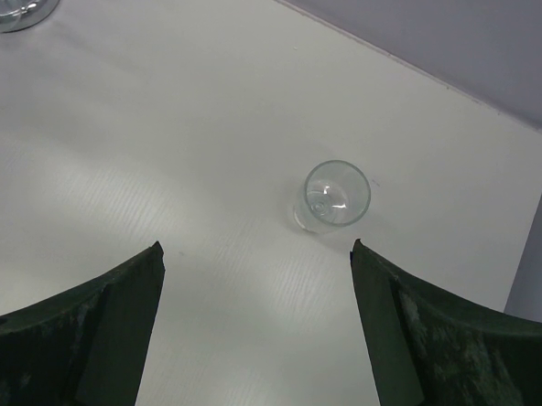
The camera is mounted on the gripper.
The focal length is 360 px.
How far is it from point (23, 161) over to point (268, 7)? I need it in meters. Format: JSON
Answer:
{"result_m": 0.391}
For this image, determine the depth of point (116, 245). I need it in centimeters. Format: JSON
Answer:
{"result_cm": 43.5}
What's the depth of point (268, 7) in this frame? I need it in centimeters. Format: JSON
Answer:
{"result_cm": 52.1}
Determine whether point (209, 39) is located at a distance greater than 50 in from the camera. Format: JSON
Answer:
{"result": false}
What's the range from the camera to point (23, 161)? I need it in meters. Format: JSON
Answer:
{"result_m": 0.446}
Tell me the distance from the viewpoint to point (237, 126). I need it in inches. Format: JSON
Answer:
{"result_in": 18.9}
